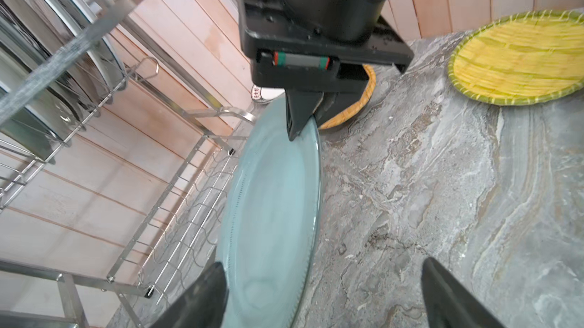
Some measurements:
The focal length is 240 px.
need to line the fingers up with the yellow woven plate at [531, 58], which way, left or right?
Looks like right.
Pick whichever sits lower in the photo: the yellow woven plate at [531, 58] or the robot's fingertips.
The robot's fingertips are lower in the photo.
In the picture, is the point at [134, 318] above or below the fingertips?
The point at [134, 318] appears below the fingertips in the picture.
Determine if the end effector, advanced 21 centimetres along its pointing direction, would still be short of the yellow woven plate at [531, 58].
yep
